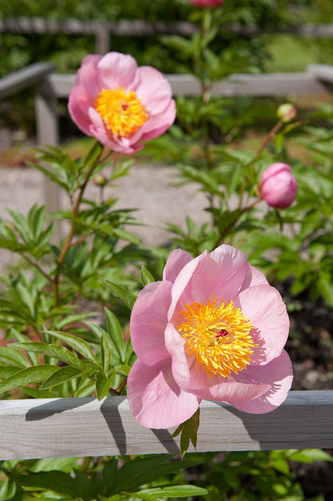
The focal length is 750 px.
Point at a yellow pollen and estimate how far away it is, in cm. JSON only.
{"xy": [218, 337], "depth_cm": 53.2}
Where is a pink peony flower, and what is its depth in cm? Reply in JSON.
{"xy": [208, 339], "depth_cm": 52.9}
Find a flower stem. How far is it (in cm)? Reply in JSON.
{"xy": [70, 235], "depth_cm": 77.2}
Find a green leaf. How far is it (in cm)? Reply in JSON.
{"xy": [147, 472], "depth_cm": 61.9}
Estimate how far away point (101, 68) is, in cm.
74.4
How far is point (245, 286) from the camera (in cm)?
56.1
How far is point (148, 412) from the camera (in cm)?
52.0
